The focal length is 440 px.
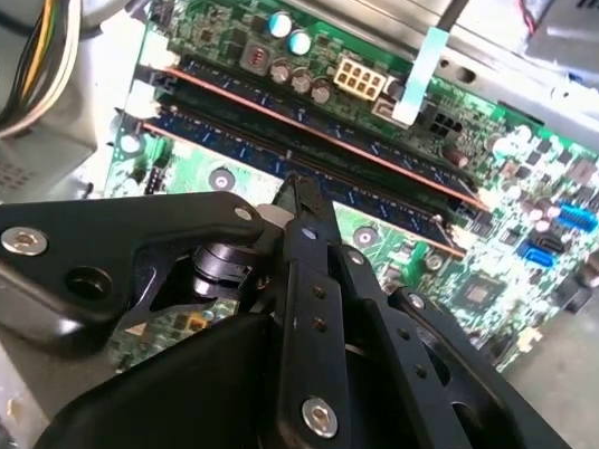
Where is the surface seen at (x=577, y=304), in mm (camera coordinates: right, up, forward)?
(144, -42, 231)

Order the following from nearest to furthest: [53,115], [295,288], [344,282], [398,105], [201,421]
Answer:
1. [201,421]
2. [295,288]
3. [344,282]
4. [398,105]
5. [53,115]

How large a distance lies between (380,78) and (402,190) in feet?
0.179

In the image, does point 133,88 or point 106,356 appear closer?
point 106,356

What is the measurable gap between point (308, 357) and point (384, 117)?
13.2cm

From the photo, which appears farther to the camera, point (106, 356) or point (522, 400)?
point (522, 400)

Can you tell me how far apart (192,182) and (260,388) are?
5.80 inches

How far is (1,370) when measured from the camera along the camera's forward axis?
62mm

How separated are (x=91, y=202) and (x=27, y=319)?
1.10 inches

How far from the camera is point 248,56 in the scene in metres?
0.172

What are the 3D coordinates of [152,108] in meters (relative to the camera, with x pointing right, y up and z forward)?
(-0.059, 0.047, 0.176)

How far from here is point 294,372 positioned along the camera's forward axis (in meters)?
0.068

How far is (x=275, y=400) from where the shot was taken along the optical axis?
0.063m

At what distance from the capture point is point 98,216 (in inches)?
3.24

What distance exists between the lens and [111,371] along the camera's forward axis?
0.067 meters

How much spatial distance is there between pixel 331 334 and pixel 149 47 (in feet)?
0.479

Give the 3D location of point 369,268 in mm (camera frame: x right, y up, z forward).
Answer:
(19, -12, 119)

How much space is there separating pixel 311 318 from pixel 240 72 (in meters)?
0.128

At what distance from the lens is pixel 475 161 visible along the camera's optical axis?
0.201 m

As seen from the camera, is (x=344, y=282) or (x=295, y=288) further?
(x=344, y=282)

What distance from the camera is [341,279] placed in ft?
0.364

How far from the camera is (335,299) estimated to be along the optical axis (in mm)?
92

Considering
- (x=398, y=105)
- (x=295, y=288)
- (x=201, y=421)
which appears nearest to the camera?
(x=201, y=421)
